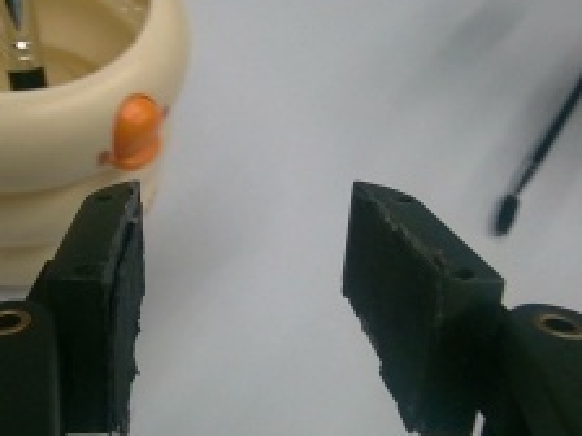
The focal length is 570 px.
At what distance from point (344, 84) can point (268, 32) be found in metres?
0.050

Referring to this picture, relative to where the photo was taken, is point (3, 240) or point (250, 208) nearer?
point (3, 240)

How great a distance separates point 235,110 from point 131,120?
139 mm

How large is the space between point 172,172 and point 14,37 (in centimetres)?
9.7

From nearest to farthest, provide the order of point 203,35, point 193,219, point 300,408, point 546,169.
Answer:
1. point 300,408
2. point 193,219
3. point 203,35
4. point 546,169

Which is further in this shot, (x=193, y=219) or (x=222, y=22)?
(x=222, y=22)

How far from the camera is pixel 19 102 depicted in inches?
4.82

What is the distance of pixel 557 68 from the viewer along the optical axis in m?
0.378

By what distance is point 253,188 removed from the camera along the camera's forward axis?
0.255 meters

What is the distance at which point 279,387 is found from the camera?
0.217 metres

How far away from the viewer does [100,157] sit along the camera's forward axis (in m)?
0.139

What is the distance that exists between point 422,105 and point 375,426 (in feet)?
0.574

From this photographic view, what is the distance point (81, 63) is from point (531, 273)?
22.5 centimetres

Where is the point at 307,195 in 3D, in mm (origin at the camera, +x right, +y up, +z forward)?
(7, 10, 264)

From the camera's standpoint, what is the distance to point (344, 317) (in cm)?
24.1

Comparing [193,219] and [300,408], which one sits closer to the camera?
[300,408]

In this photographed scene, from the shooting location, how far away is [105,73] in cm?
13.3

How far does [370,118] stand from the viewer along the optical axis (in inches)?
11.88

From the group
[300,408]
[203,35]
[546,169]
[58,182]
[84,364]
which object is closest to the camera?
[84,364]

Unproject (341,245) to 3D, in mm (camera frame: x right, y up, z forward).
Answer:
(21, -12, 258)

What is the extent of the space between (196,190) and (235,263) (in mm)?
37

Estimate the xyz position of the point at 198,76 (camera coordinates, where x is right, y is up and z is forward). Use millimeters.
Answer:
(-46, 71, 276)

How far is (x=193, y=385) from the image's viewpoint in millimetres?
205
